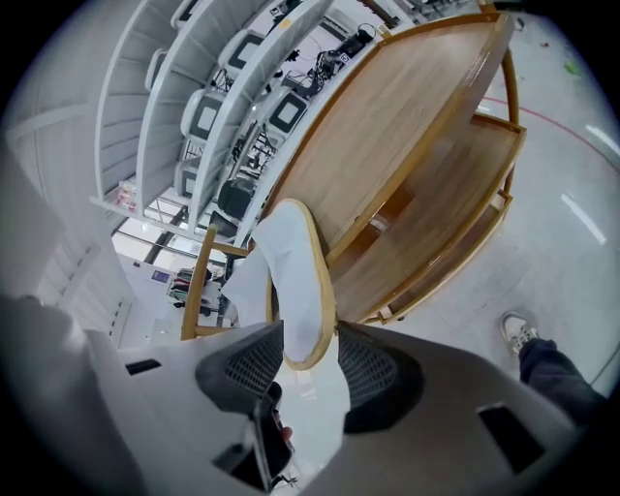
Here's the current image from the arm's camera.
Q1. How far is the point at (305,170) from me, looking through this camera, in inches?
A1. 9.8 inches

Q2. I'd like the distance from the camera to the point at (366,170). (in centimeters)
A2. 12.8 centimeters

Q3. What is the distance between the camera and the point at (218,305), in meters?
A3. 3.272 meters

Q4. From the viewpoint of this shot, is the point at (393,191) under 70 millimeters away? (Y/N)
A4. N

